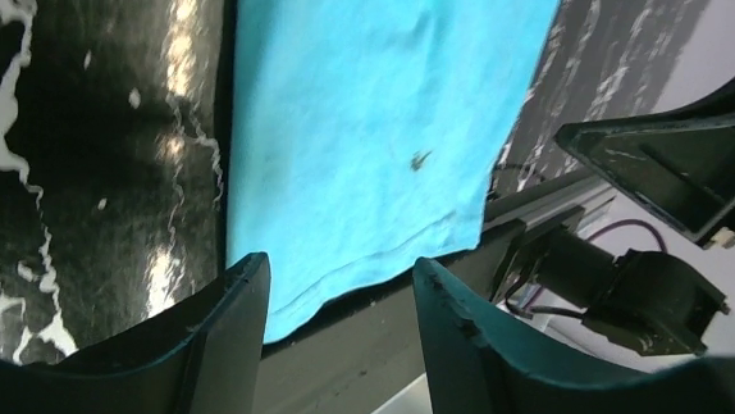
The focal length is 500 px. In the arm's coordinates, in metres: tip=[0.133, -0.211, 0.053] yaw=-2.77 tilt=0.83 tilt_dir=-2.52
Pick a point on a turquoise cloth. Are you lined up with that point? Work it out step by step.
Turquoise cloth: at (395, 8)
Where the gripper would land if it went straight down: (257, 205)
Error right in the picture ~ 0.065 m
Error up in the picture ~ 0.052 m
Picture right, in the arm's axes = (cos(yaw), sin(yaw)) = (cos(-2.77), sin(-2.77)) = (-0.932, -0.363)
Picture up, in the arm's axes = (-sin(yaw), cos(yaw)) = (0.363, -0.932)
Move = error right * picture right + error up * picture up = 0.065 * (-0.932, -0.363) + 0.052 * (0.363, -0.932) = (-0.042, -0.072) m
New position = tip + move = (0.133, -0.211) + (-0.042, -0.072) = (0.091, -0.283) m
Distance to move = sqrt((-0.042)**2 + (-0.072)**2) = 0.083 m
Lined up (within 0.02 m)? 0.083 >= 0.02, so no
